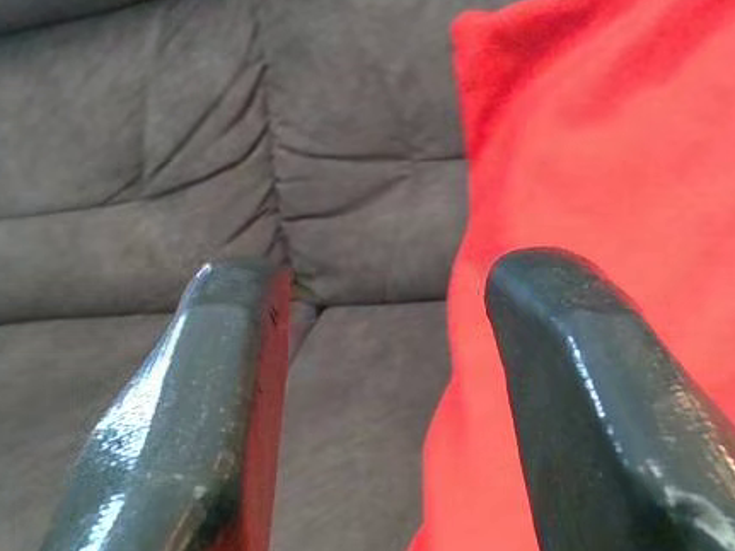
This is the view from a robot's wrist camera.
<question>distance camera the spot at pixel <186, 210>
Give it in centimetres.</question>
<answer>About 67.1 cm.</answer>
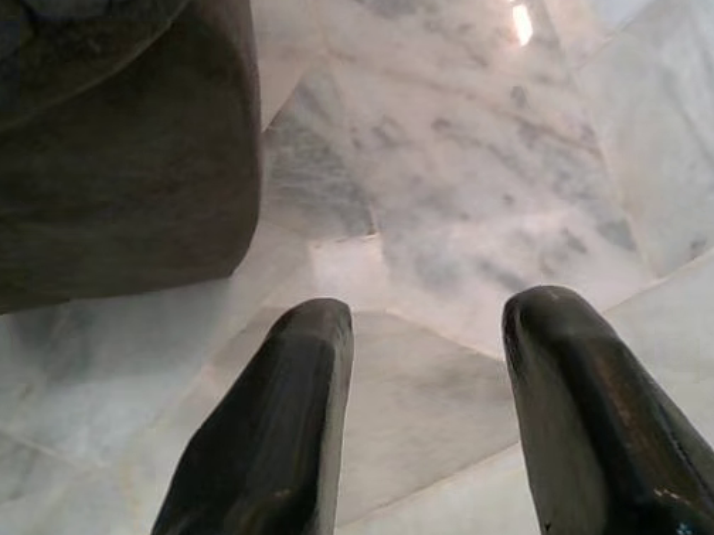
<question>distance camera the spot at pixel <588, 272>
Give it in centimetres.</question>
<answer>About 67.6 cm.</answer>
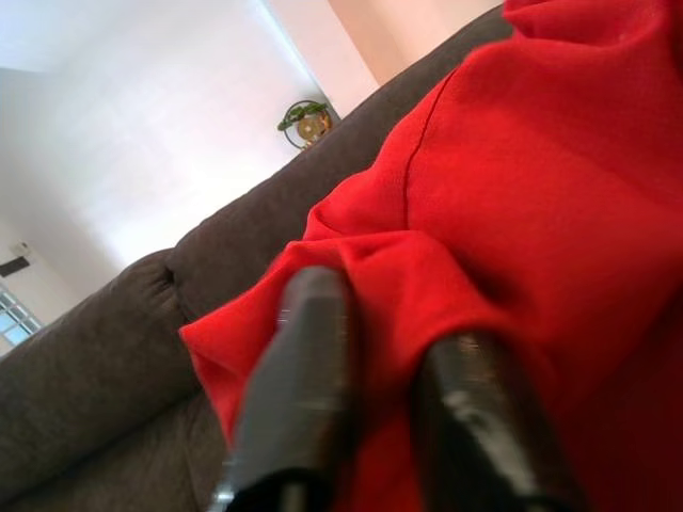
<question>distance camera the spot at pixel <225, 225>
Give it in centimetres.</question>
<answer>About 60.4 cm.</answer>
